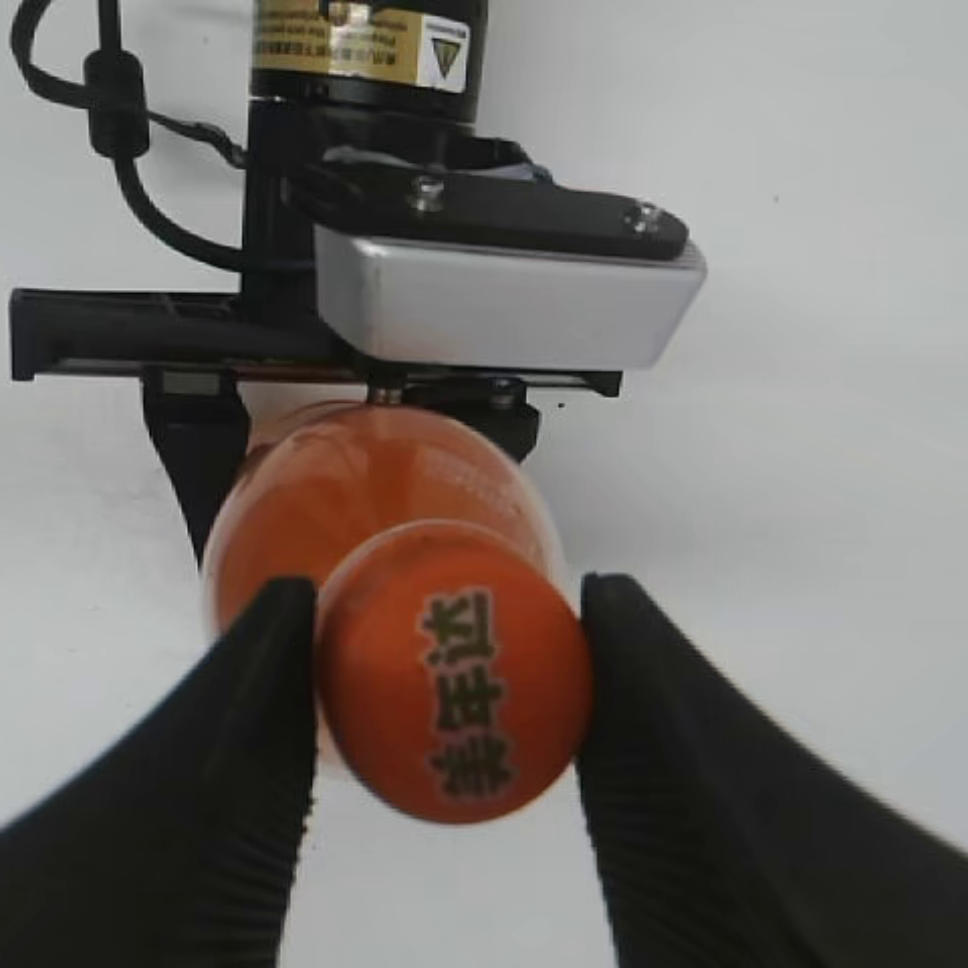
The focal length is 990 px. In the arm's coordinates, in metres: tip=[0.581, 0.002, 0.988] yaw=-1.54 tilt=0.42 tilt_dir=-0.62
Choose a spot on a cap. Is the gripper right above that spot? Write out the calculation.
Cap: pixel (452, 696)
Going straight down, the gripper lands at: (452, 660)
Error right in the picture ≈ -0.006 m
Error up in the picture ≈ 0.002 m
Picture right, in the arm's axes = (cos(yaw), sin(yaw)) = (cos(-1.54), sin(-1.54)) = (0.031, -1.000)
Picture up, in the arm's axes = (-sin(yaw), cos(yaw)) = (1.000, 0.031)
Move = error right × picture right + error up × picture up = -0.006 × (0.031, -1.000) + 0.002 × (1.000, 0.031) = (0.002, 0.006) m
Goal = tip + move = (0.581, 0.002) + (0.002, 0.006) = (0.583, 0.008) m
Distance to move = √(0.002² + 0.006²) = 0.006 m
Lined up (within 0.02 m)? 0.006 < 0.02, so yes
